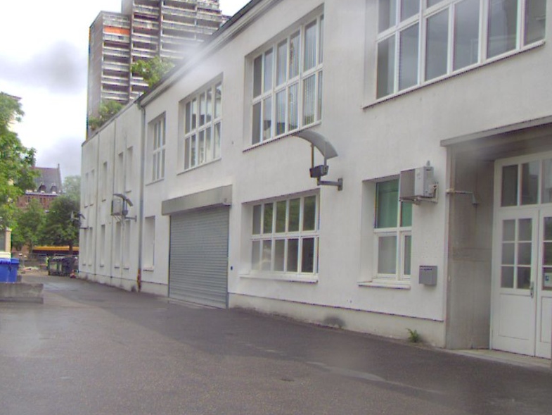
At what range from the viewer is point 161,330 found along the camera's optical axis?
43.5 feet

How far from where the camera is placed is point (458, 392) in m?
12.7

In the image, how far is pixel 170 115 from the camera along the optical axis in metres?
27.8

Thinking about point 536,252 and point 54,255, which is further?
point 54,255

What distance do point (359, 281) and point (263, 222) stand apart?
7777 millimetres

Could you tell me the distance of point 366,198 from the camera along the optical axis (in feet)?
50.5

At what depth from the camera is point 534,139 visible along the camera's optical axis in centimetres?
1171

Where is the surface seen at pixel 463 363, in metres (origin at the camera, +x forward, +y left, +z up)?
(10.43, -2.66, -2.18)

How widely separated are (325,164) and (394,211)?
2531mm

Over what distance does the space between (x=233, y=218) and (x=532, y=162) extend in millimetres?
10788

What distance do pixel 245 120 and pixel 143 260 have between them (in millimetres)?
12058

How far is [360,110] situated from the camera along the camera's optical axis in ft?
50.3

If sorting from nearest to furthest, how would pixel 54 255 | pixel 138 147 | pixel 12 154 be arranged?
pixel 138 147 → pixel 54 255 → pixel 12 154

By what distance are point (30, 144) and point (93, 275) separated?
71.6ft

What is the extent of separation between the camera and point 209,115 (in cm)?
2445

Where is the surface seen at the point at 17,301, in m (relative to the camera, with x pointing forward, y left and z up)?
(17.77, 6.94, -2.41)

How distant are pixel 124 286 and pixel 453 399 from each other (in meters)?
21.6

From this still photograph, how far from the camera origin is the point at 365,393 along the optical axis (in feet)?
48.9

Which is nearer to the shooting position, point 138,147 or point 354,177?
point 354,177

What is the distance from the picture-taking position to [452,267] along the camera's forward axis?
12.8 metres

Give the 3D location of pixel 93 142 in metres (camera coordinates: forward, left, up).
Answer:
(40.96, 10.97, 3.79)

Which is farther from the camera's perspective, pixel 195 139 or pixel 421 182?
pixel 195 139

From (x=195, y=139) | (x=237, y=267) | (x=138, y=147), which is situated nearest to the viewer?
(x=237, y=267)
